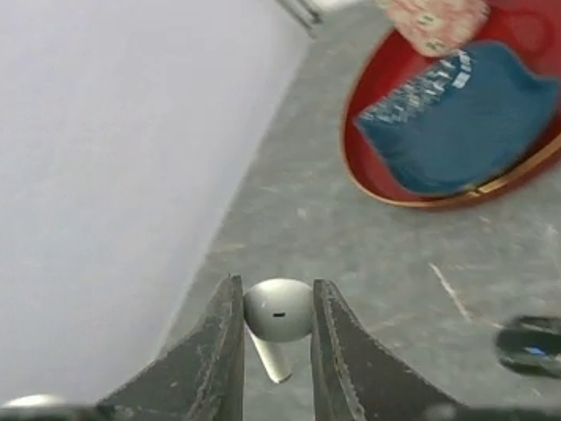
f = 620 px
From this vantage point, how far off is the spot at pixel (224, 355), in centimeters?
Approx. 9.8 centimeters.
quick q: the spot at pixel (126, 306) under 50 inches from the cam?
Yes.
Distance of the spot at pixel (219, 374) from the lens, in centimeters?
Approx. 9.0 centimeters.
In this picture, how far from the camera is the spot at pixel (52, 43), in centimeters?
Approx. 73.2 centimeters.
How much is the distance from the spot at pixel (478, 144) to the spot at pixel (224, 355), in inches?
Approx. 18.4 inches.
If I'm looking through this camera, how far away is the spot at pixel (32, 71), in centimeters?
Approx. 71.9 centimeters.
